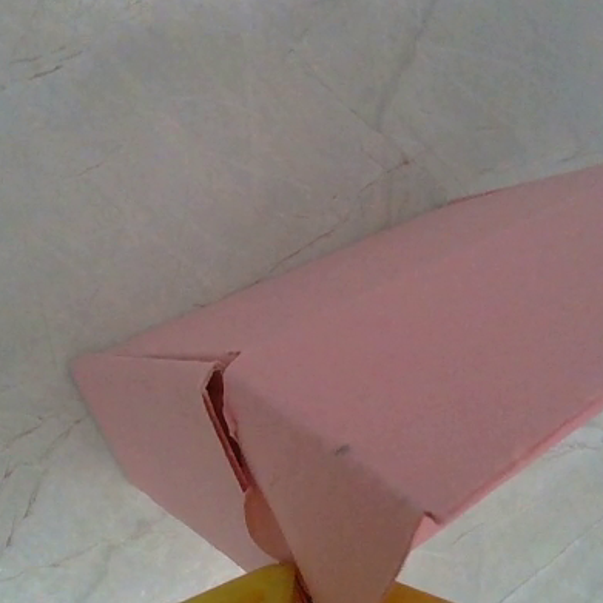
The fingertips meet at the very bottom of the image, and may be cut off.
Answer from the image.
Camera-to-pink paper box at 330,410 range?
A. 25.3 centimetres
B. 44.1 centimetres
C. 14.6 centimetres
D. 8.4 centimetres
Answer: D
What side-to-side motion aligns the claw with the pink paper box at 330,410, in centimeters?
Answer: 0.3 centimetres to the right.
How far up or down in the gripper frame must the TCP shift to be aligned with the pink paper box at 330,410?
A. 3.1 centimetres up
B. 3.1 centimetres down
Answer: A
